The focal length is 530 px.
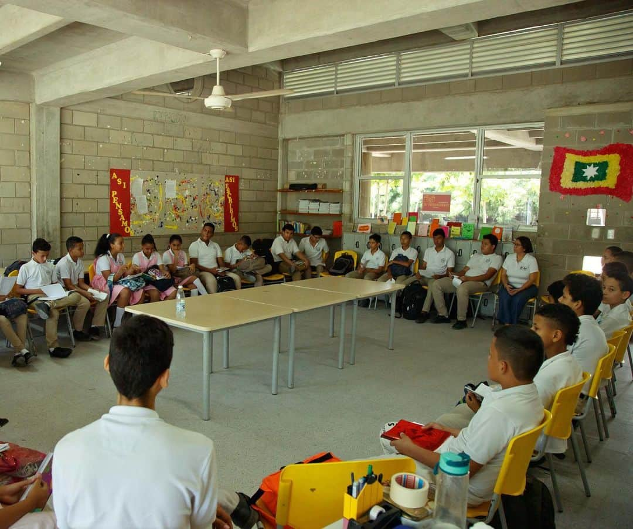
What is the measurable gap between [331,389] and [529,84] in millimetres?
5231

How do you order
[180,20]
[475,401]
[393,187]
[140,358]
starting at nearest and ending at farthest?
[140,358] < [475,401] < [180,20] < [393,187]

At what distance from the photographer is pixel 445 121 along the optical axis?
7945 millimetres

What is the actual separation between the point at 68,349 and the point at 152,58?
2.97 m

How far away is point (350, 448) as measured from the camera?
3371 mm

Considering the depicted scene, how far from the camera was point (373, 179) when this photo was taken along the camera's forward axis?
8992mm

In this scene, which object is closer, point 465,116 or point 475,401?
point 475,401

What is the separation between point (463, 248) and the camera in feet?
25.2

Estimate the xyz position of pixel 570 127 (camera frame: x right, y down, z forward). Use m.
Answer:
(3.21, -1.73, 6.73)

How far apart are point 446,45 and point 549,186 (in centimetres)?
265

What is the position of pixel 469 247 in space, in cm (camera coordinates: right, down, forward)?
(219, -24, 761)

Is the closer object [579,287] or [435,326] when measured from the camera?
[579,287]

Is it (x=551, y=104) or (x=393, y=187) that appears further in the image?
(x=393, y=187)

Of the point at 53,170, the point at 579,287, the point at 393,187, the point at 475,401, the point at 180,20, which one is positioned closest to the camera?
the point at 475,401

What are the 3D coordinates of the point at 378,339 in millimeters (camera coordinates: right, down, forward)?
(715, 871, 6148)

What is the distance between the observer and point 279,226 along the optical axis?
32.6 feet

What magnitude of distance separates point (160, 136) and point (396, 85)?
3750 millimetres

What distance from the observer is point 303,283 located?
583 cm

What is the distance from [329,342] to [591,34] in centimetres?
510

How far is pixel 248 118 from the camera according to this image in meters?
9.23

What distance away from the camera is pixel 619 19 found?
6535mm

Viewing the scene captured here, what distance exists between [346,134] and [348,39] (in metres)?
4.78

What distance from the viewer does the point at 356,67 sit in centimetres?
886
